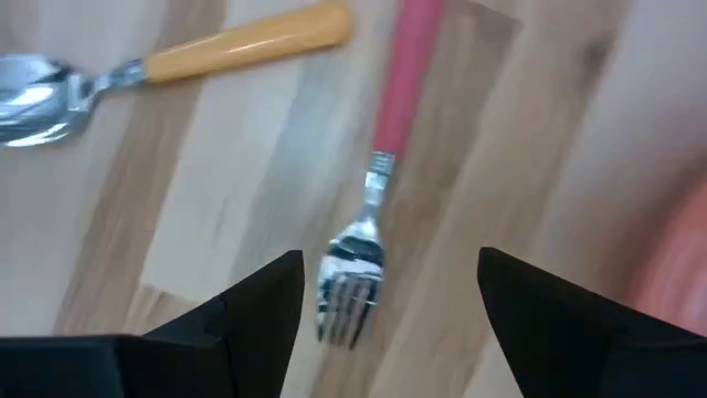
1. Point to the spoon, then give the depth in mm.
(166, 64), 161 mm
2. distance camera the point at (450, 274)
A rough figure will do. Tell me briefly.
The camera is 168 mm from the point at (450, 274).
3. Give a pixel on the fork, and its distance along the optical axis in mm.
(370, 210), 168 mm
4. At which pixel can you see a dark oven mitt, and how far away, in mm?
The camera can't see the dark oven mitt from here.
